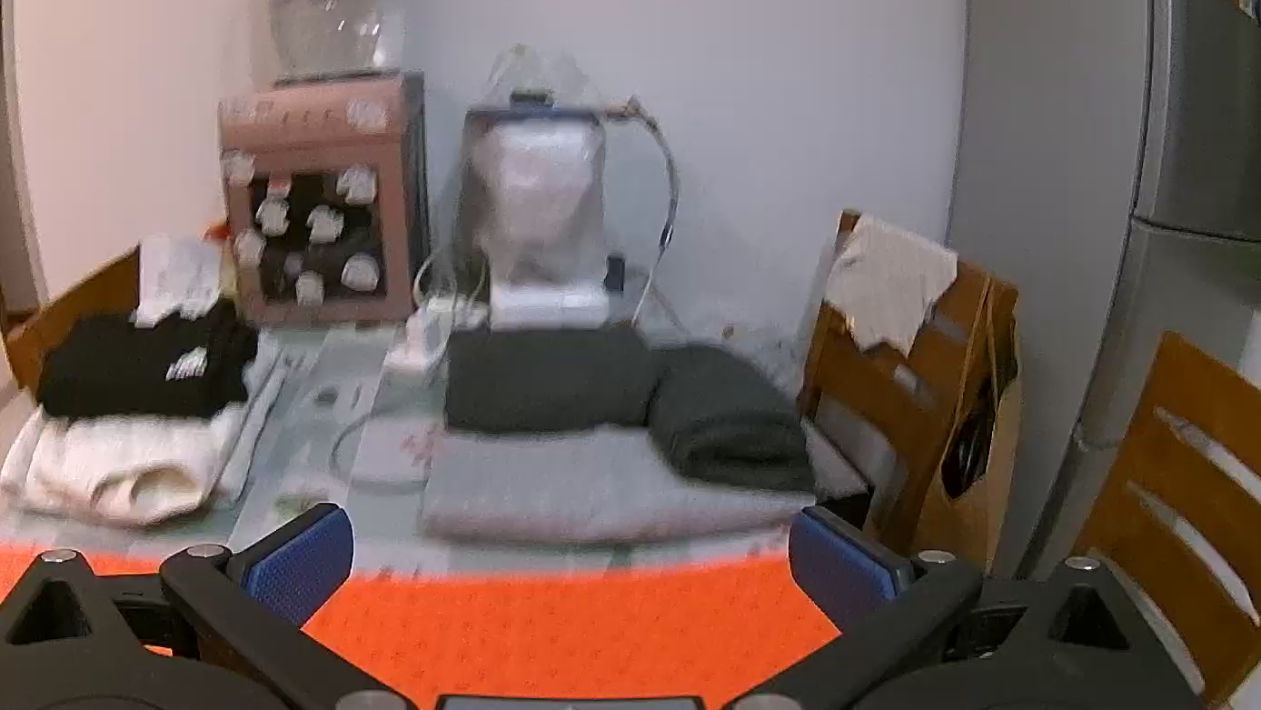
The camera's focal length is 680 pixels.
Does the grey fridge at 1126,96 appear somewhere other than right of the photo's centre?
no
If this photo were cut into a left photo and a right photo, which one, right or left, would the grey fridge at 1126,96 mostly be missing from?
left
